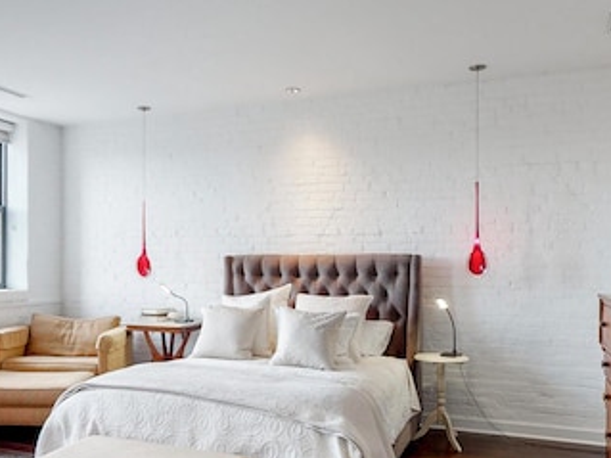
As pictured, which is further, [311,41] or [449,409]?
[449,409]

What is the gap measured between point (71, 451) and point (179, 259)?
3.33 m

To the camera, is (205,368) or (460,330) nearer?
(205,368)

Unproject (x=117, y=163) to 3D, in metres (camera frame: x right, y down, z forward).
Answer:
(-1.86, -0.64, 6.18)

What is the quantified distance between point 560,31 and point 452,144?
4.00 ft

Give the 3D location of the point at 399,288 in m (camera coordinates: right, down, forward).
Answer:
(0.69, 0.47, 5.08)

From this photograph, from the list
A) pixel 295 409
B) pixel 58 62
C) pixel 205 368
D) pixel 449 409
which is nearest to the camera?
pixel 295 409

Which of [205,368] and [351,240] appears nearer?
[205,368]

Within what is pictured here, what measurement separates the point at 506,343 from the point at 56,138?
4583 millimetres

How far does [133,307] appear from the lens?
19.9 feet

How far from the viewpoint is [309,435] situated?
287 centimetres

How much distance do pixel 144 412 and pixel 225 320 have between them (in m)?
1.31

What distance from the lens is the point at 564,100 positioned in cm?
512

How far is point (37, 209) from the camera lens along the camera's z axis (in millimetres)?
5992

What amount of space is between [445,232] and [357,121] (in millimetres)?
1162

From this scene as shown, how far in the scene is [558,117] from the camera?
5123 millimetres

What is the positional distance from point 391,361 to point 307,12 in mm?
2343

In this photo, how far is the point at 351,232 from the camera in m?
5.48

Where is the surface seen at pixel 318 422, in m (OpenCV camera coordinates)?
(0.05, 0.87, 2.88)

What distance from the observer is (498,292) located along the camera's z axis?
16.9ft

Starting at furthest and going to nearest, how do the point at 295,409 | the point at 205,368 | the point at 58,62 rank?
the point at 58,62 > the point at 205,368 > the point at 295,409

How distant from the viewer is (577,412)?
16.2ft

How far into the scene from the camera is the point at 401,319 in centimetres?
502
